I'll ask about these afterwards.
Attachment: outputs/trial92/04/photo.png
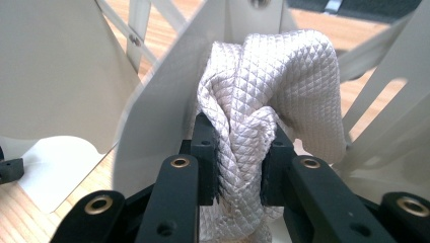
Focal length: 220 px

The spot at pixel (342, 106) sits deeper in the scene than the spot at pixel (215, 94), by 5.3 inches.
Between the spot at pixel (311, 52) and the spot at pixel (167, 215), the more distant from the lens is the spot at pixel (311, 52).
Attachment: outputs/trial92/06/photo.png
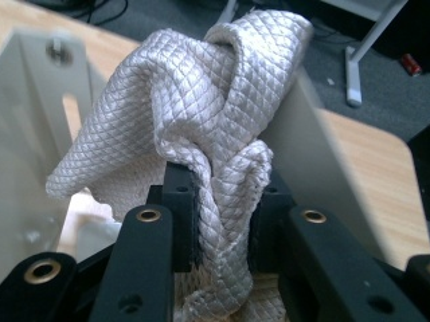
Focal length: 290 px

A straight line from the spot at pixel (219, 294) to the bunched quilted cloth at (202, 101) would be 2.3 inches long.
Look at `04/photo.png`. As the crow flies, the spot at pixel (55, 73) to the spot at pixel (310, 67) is 6.1 inches.
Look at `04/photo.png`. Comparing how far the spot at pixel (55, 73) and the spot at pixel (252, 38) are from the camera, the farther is the spot at pixel (55, 73).
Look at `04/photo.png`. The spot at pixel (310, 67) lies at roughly 3.4 inches from the camera.
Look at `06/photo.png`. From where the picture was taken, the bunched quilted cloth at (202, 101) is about 3.3 inches away.
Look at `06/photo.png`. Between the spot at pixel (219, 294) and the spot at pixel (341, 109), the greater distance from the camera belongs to the spot at pixel (341, 109).
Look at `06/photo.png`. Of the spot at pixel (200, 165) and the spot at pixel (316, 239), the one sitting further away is the spot at pixel (200, 165).
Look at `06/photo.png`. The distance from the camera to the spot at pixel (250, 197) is 3.3 inches.
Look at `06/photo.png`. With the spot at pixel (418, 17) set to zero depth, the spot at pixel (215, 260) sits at -62.4 inches.
